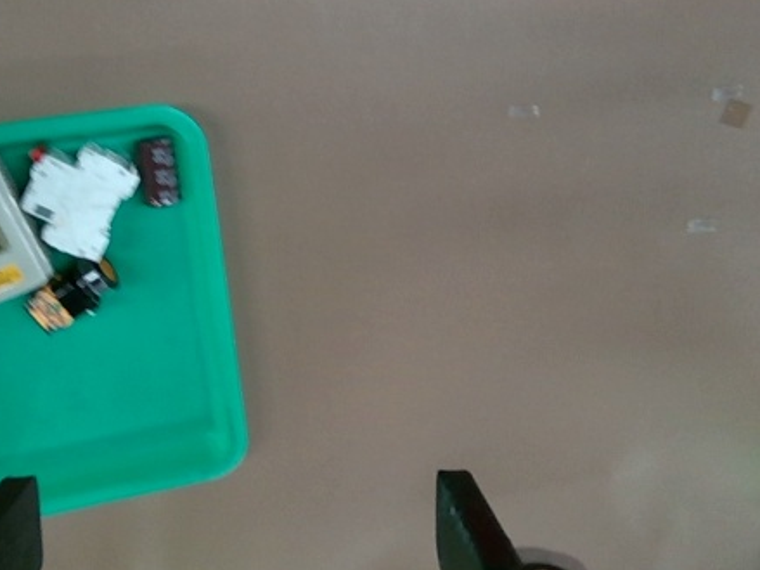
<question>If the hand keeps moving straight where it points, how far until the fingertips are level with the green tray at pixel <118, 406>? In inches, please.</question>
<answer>about 16.1 in</answer>
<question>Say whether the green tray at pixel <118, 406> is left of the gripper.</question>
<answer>yes</answer>
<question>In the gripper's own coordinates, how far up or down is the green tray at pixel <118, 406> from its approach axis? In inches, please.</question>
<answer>down: 4.9 in</answer>
